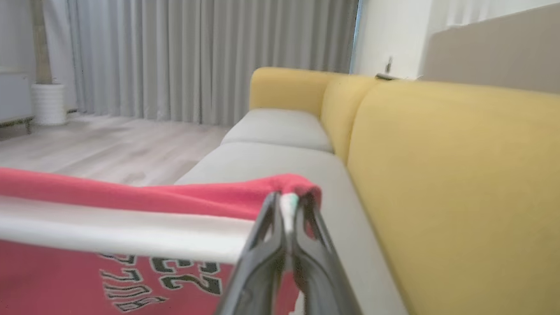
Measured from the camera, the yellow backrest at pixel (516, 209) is 358 millimeters away.
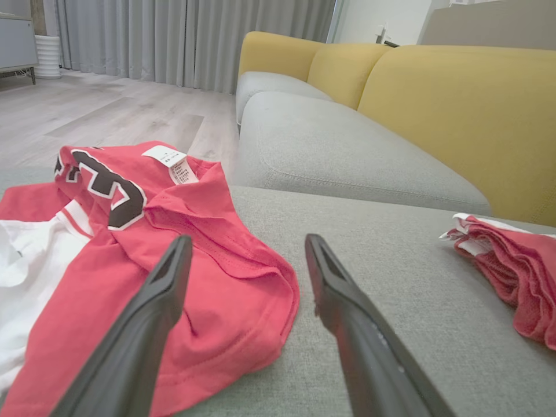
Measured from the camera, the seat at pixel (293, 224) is 305 millimeters away.
